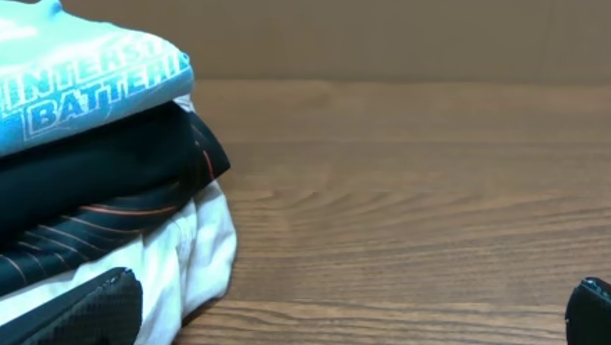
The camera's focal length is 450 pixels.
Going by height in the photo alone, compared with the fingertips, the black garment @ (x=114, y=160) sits higher.
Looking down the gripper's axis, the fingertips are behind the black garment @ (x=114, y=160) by 15.4 centimetres.
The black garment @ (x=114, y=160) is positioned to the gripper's left.
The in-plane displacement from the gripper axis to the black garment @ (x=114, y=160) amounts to 13.9 centimetres left and 5.5 centimetres down.
